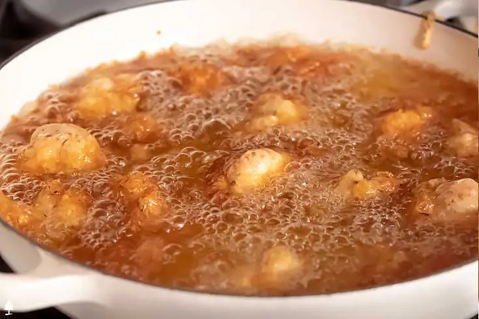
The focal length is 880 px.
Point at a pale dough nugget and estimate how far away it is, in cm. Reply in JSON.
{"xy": [61, 150], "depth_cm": 51.3}
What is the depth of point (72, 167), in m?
0.514
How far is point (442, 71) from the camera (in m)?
0.606
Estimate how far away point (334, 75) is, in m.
0.608
